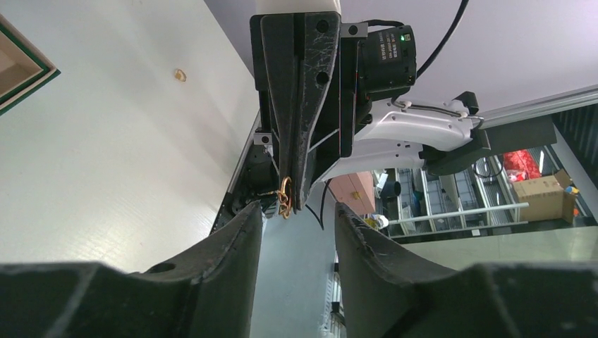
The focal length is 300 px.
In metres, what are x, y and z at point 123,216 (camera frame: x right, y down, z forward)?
(-0.223, 0.058, 0.377)

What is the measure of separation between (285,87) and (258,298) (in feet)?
1.653

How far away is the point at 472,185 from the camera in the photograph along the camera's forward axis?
4.145 m

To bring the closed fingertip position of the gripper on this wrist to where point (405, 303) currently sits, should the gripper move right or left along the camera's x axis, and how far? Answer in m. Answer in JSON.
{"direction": "right", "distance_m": 0.019}

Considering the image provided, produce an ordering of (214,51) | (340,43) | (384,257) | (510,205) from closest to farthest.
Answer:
(384,257) < (340,43) < (214,51) < (510,205)

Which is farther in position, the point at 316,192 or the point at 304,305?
the point at 316,192

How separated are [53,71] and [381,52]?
0.304 meters

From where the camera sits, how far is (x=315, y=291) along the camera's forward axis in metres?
0.804

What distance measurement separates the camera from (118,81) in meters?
0.410

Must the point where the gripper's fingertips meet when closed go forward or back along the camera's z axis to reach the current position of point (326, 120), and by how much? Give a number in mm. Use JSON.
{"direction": "forward", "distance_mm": 70}

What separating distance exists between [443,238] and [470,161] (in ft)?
13.910

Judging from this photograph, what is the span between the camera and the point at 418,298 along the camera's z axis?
1.88 inches

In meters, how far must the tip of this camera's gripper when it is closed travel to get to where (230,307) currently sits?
0.075

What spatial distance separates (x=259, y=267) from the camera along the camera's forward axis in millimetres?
608

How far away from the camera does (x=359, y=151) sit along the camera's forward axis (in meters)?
0.505

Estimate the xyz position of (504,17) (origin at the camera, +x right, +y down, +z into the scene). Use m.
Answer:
(0.424, -0.318, 0.623)

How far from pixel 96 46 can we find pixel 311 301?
0.692 meters

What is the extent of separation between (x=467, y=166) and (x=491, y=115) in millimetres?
431

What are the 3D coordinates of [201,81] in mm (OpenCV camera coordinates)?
(-185, -166, 563)

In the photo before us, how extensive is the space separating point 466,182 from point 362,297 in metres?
4.725

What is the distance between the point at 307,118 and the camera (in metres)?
0.180

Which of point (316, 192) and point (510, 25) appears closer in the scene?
point (510, 25)

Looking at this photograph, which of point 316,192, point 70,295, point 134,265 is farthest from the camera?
point 316,192

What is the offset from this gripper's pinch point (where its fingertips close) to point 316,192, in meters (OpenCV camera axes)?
(0.050, 0.052, 0.793)

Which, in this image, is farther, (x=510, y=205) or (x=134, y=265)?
(x=510, y=205)

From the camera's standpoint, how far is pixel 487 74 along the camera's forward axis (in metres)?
0.722

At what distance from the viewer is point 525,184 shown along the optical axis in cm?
366.2
